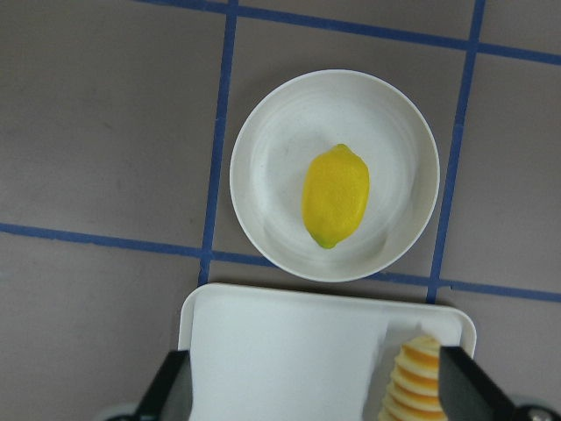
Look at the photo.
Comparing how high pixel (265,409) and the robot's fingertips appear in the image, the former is lower.
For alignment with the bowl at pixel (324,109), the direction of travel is right.
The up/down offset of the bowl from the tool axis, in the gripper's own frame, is 13.2 centimeters up.
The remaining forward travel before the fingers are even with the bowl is 25.0 centimeters.
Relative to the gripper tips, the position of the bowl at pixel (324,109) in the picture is higher.
